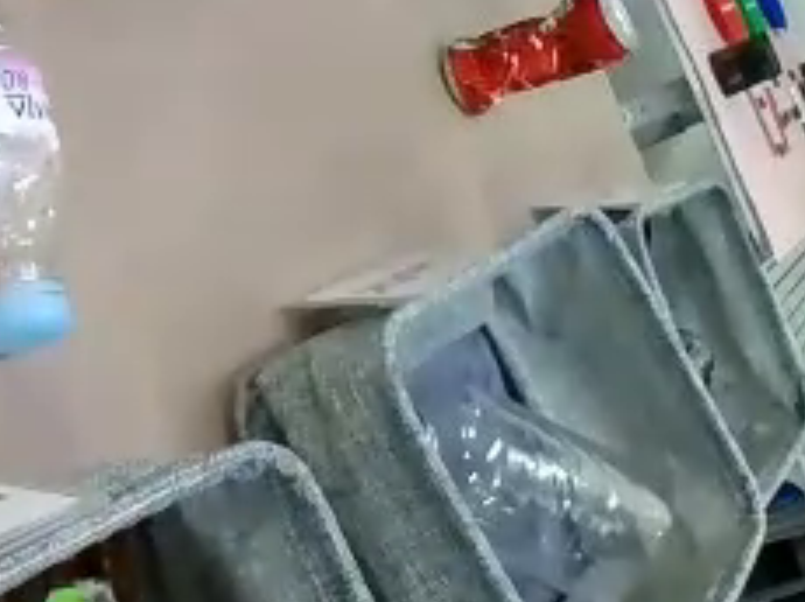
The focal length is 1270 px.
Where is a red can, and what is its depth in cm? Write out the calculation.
Location: (533, 47)
Endpoints: (448, 91), (628, 14)
Size in pixels = sqrt((628 - 448)^2 + (91 - 14)^2) = 196 px
True size ≈ 13.0 cm
Depth = focal length * true size / size in pixels = 1270 * 13.0 / 196 = 84.2 cm
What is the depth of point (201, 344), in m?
0.535
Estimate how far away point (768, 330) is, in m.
1.033
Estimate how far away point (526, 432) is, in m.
0.737
